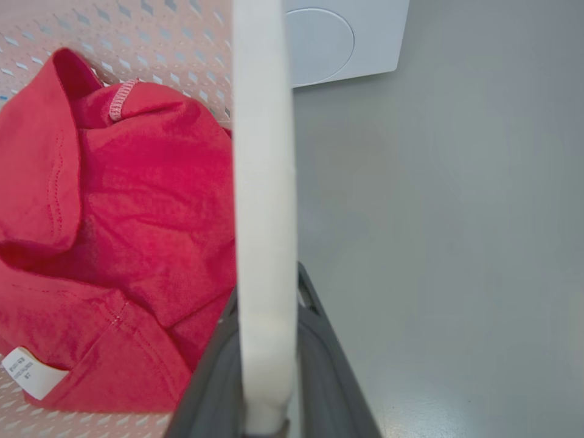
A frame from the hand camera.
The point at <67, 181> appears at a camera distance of 0.147 m.
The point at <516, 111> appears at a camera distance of 0.230 m.
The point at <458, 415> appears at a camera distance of 0.196 m.
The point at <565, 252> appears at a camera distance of 0.204 m.
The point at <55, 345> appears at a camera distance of 0.149 m.
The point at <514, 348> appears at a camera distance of 0.199 m.
